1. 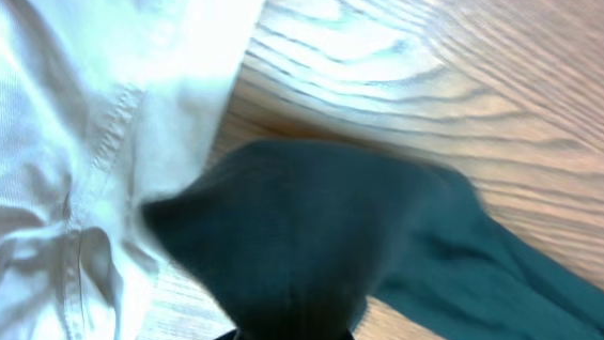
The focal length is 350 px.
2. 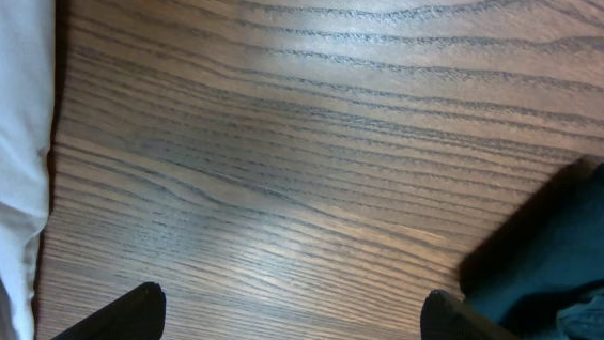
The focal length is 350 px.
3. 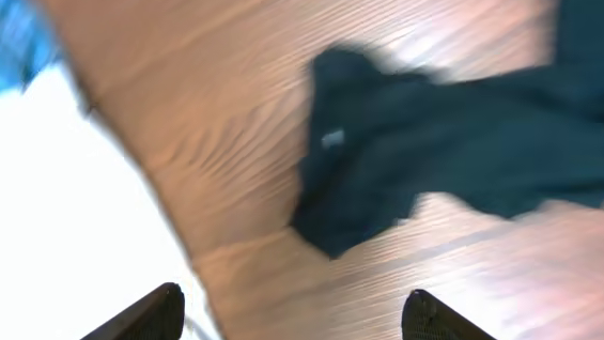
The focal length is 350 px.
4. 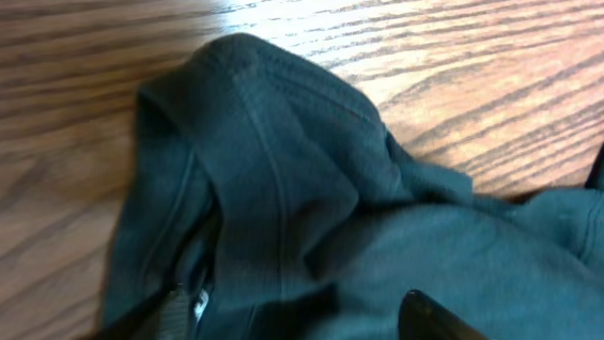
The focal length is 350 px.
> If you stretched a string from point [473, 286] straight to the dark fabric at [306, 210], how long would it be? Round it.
8 cm.
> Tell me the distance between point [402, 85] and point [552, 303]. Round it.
11 cm.
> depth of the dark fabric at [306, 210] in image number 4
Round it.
12 cm.
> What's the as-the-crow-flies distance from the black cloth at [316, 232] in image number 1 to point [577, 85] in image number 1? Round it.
19 cm.
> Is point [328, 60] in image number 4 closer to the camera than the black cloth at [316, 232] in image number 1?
Yes.
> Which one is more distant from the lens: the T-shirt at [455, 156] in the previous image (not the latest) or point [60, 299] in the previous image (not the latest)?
Point [60, 299] in the previous image (not the latest).
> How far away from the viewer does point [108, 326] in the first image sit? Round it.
18 cm.
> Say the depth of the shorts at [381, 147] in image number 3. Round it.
32 cm.
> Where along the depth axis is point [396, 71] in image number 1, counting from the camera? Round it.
19 cm.
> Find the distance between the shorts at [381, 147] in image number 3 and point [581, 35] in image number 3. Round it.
19 cm.
